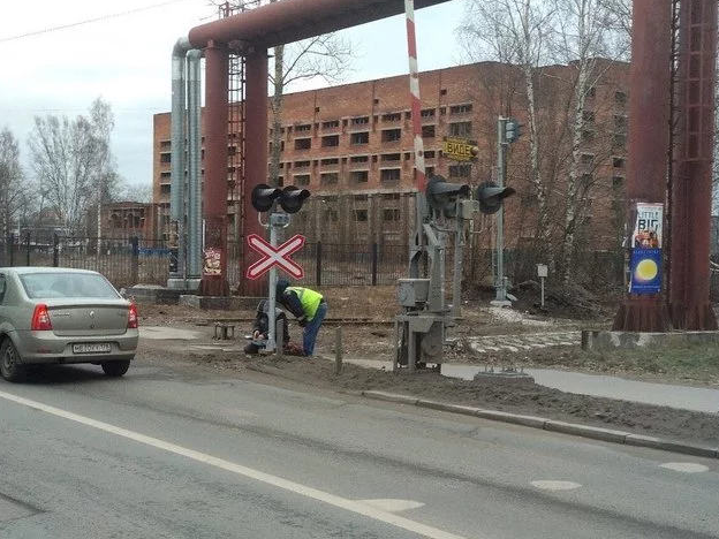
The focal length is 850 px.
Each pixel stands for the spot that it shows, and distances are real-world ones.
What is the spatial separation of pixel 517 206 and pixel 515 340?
68.1 ft

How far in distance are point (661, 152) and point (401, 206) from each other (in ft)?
119

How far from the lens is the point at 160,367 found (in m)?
14.0

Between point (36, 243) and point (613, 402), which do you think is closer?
point (613, 402)

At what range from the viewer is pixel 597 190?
39.1 metres

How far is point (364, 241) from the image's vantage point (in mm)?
54648

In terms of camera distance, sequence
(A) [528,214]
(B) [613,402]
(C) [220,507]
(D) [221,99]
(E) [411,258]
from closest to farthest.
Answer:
(C) [220,507], (B) [613,402], (E) [411,258], (D) [221,99], (A) [528,214]

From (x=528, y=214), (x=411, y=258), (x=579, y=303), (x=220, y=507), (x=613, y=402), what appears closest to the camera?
(x=220, y=507)

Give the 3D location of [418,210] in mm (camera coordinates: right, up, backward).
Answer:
(875, 874, -12591)

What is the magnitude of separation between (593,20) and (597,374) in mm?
24271

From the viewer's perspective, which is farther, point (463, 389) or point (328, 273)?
point (328, 273)

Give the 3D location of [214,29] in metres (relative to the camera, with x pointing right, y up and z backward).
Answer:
(-4.30, 7.15, -25.52)

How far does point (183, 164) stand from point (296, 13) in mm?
6228

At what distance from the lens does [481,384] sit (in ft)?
38.0

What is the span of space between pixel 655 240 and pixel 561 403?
803 centimetres

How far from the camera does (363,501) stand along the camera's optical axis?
20.6 ft

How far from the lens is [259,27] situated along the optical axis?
24.4 metres

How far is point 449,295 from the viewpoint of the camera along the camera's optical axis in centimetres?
3058

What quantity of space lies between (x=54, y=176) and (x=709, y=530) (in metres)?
77.4

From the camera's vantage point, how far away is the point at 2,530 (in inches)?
213

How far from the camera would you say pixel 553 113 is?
38.1m

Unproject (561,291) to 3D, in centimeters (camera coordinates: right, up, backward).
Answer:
(782, -87, -3297)

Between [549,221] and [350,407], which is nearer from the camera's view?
[350,407]
